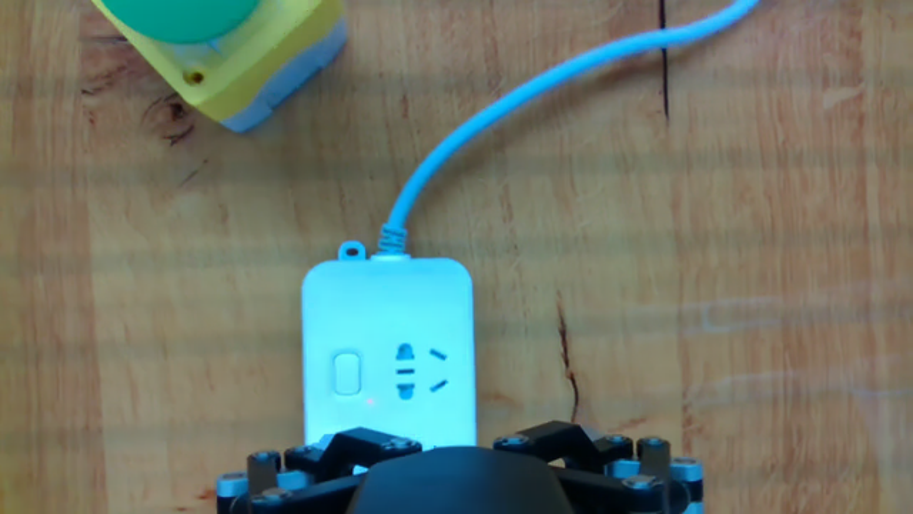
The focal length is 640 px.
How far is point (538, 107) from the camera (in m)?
0.313
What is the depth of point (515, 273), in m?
0.314
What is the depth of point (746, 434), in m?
0.328
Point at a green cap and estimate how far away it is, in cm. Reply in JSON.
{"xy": [194, 23], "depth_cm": 21.5}
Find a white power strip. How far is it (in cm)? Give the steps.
Location: (388, 354)
Edges: (304, 345), (472, 345)
Size in the image = 472 - 304 = 168 px
Physical size ≈ 7.2 cm
Distance from the camera = focal length * physical size / size in the image = 640 * 7.2 / 168 = 27.4 cm
